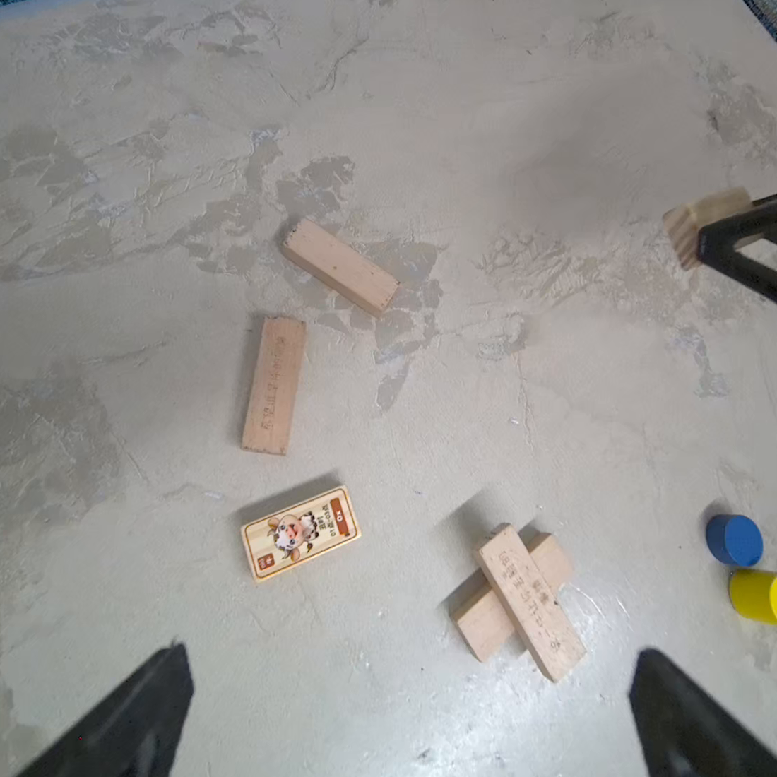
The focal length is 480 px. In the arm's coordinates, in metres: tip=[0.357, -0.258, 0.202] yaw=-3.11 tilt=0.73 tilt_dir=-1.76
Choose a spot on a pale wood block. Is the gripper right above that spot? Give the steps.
Pale wood block: at (313, 246)
Spot straight below the gripper: (346, 536)
Gap right in the picture ≈ -0.024 m
Gap up in the picture ≈ 0.164 m
Picture right, in the arm's axes = (cos(yaw), sin(yaw)) = (cos(-3.11), sin(-3.11)) = (-1.000, -0.032)
Picture up, in the arm's axes = (-sin(yaw), cos(yaw)) = (0.032, -1.000)
Move = gap right × picture right + gap up × picture up = -0.024 × (-1.000, -0.032) + 0.164 × (0.032, -1.000) = (0.029, -0.163) m
New position = tip + move = (0.357, -0.258) + (0.029, -0.163) = (0.386, -0.421) m
Length of the move = √(0.029² + (-0.163)²) = 0.166 m
Lined up (within 0.02 m)? 0.166 ≥ 0.02, so no
